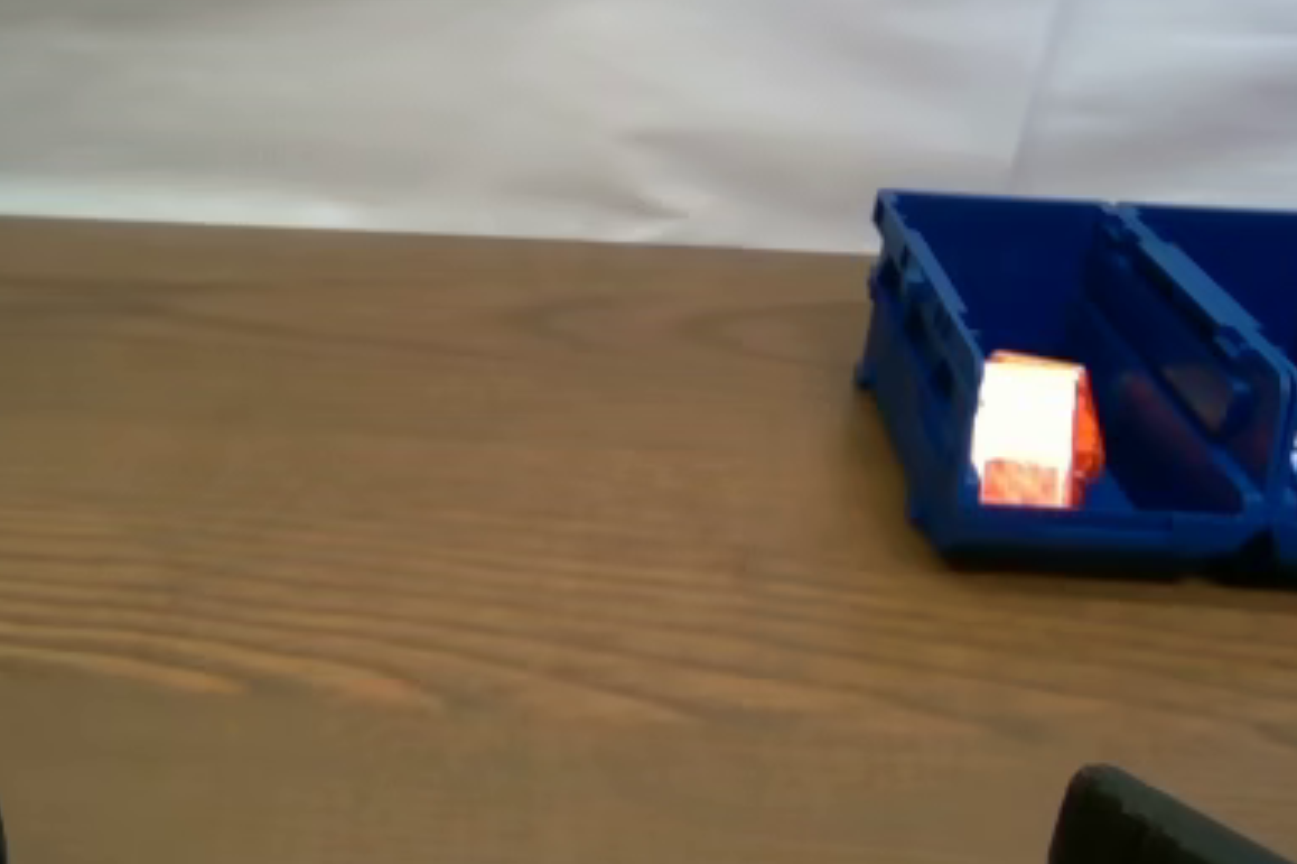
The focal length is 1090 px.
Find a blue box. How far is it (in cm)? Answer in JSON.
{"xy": [1046, 277], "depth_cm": 46.6}
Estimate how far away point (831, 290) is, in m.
0.569
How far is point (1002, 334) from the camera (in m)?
0.481
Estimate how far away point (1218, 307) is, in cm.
36.9
